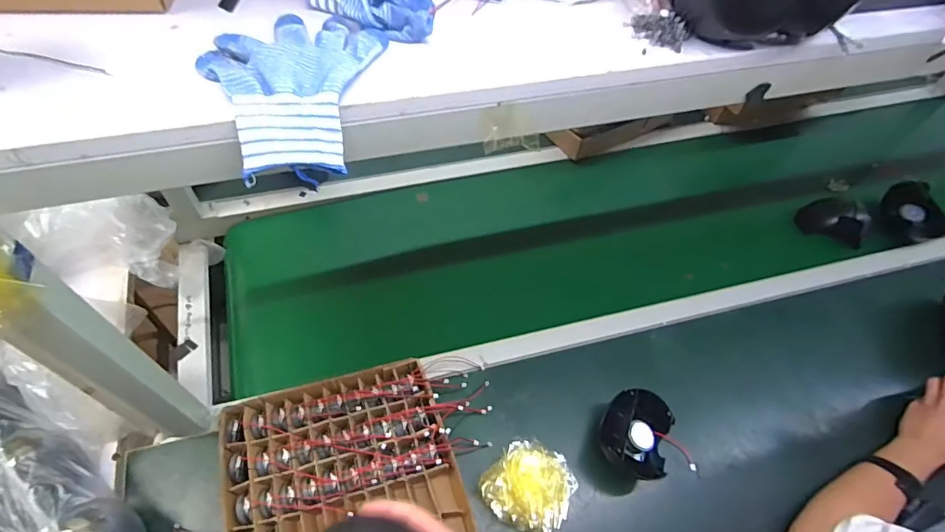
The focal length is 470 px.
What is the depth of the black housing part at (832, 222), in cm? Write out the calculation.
Endpoints: (797, 210), (867, 231)
Physical span ≈ 14.8 cm
Apparent span = √((867 - 797)² + (231 - 210)²) = 73 px
Distance = focal length · physical span / apparent span = 470 · 14.8 / 73 = 95.3 cm
